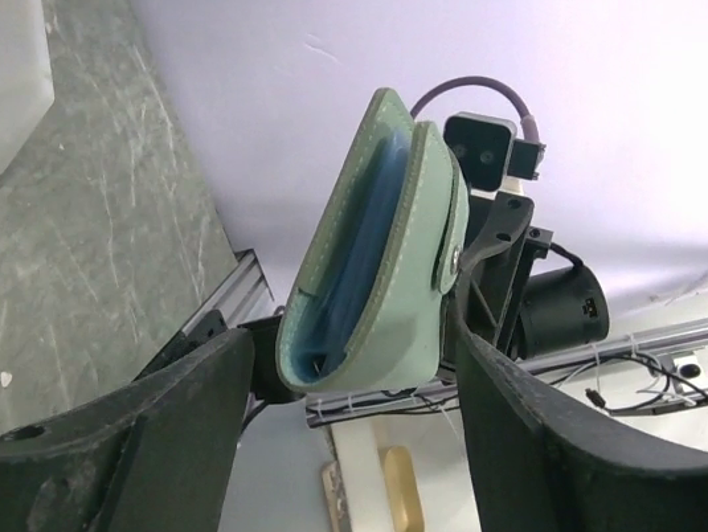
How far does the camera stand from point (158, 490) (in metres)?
0.091

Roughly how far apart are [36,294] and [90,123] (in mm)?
204

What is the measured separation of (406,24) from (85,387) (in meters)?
0.579

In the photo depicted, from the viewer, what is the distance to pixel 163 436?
0.304ft

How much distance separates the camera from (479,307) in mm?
240

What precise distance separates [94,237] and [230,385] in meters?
0.409

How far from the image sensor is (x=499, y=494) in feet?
0.333

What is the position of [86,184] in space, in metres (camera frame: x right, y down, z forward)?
(-0.248, -0.075, 0.489)

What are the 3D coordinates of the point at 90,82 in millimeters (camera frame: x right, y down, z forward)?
(-268, -186, 538)

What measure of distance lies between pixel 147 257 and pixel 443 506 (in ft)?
2.730

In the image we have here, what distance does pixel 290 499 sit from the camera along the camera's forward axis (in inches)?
29.17

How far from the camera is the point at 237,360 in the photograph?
13.7 centimetres

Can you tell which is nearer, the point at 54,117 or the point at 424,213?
the point at 424,213

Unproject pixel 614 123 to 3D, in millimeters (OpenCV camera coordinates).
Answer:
(366, -199, 713)

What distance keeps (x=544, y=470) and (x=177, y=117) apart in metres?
0.729

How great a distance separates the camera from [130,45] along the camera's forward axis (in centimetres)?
63.8

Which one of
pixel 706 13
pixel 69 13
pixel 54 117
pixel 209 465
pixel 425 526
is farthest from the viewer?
pixel 425 526

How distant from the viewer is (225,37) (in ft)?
2.380

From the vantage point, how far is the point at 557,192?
0.757 meters

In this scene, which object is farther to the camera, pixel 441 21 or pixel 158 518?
pixel 441 21

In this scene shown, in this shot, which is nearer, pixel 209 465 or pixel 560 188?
pixel 209 465

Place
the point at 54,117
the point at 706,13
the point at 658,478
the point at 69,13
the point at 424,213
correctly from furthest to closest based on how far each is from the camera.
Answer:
the point at 706,13 > the point at 69,13 > the point at 54,117 > the point at 424,213 > the point at 658,478

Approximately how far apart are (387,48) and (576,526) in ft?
2.373
